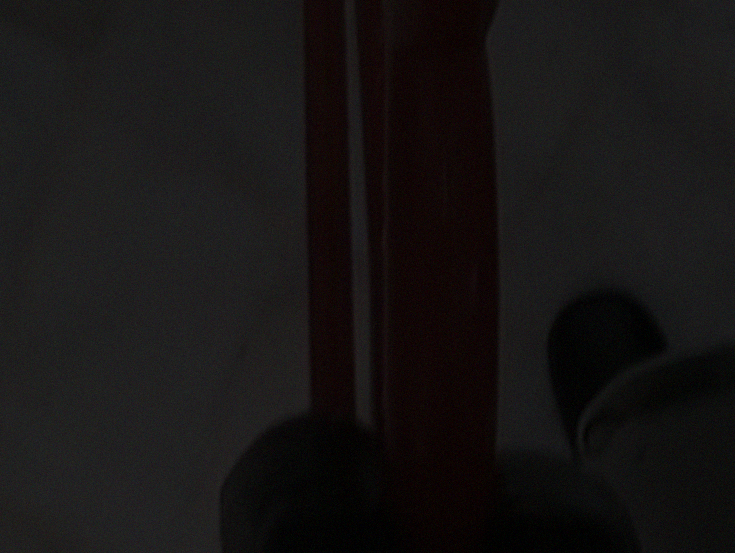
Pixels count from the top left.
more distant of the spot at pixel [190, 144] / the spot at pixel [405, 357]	The spot at pixel [190, 144].
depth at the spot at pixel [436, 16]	8 cm.
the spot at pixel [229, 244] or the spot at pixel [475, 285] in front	The spot at pixel [475, 285].
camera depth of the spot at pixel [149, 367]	64 cm.
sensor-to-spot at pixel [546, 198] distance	61 cm.
